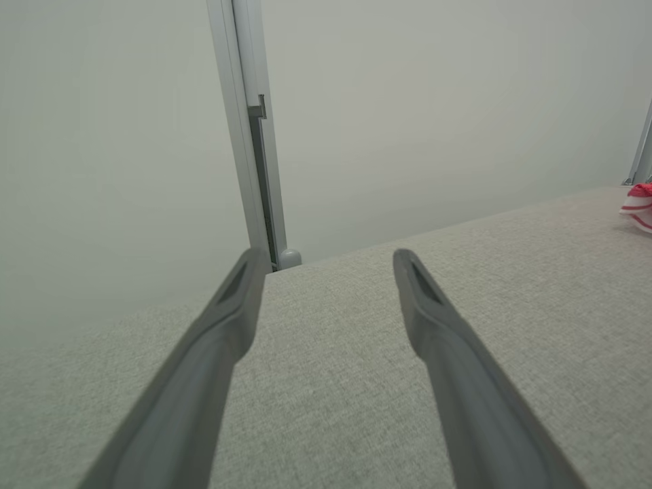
Q1. How far off is the pale wall at (76,135) from whoever took this picture? Roughly is fine. Tell me briefly.
A1. The depth is 423 millimetres.

Q2. What is the depth value of the grey metal post at (249,135)? Roughly is fine. Tell me briefly.
A2. Close to 508 millimetres.

Q3. How far is pixel (25,377) from me, looking through this camera? Roughly is fine. Tell me briefly.
A3. I'd estimate 216 millimetres.

Q4. does the camera sit more than 400 millimetres from pixel (637,149)
A4. yes

Q5. Now determine: pixel (631,43) or pixel (3,342), which is farther from the camera? Tell me briefly.
A5. Pixel (631,43) sits farther back.

Q6. How much distance lies between pixel (320,62) and pixel (171,276), point to point? Roughly is fine. Tell me briefly.
A6. Around 409 millimetres.

Q7. Report the depth value at pixel (171,276). Roughly is fine. Tell me briefly.
A7. Approximately 545 millimetres.

